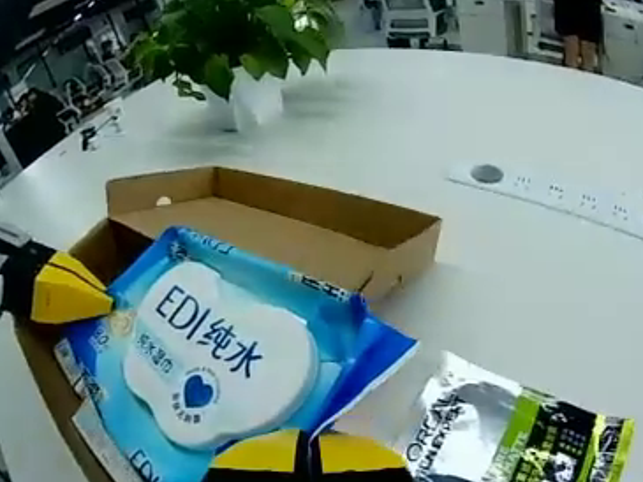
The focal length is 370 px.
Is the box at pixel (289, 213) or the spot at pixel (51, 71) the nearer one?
That's the box at pixel (289, 213).
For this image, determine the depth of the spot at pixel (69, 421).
192 mm, roughly.
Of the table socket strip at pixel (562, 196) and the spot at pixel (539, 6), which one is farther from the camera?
The spot at pixel (539, 6), by depth.
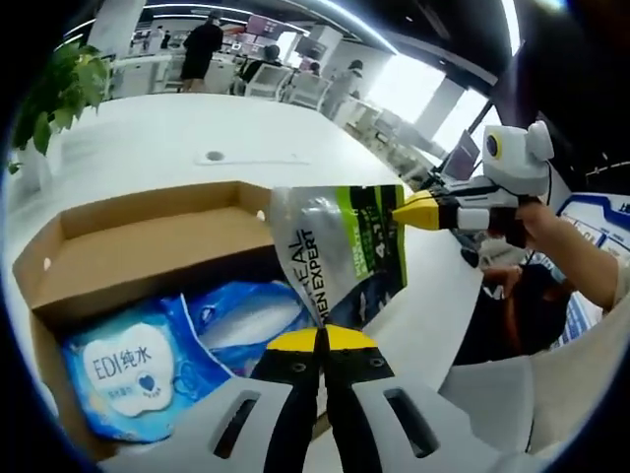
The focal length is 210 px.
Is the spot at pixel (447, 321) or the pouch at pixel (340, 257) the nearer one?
That's the pouch at pixel (340, 257).
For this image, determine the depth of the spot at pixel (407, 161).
2313 mm, roughly.
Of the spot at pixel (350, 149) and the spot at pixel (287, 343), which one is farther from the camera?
The spot at pixel (350, 149), by depth.
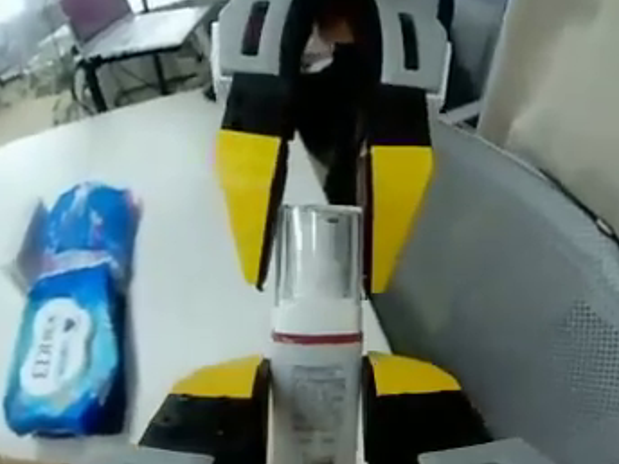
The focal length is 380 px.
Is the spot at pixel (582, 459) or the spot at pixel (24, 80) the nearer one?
That's the spot at pixel (582, 459).
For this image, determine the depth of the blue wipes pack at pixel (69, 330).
295 mm, roughly.
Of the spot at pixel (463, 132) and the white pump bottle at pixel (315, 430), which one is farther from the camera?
The spot at pixel (463, 132), by depth.
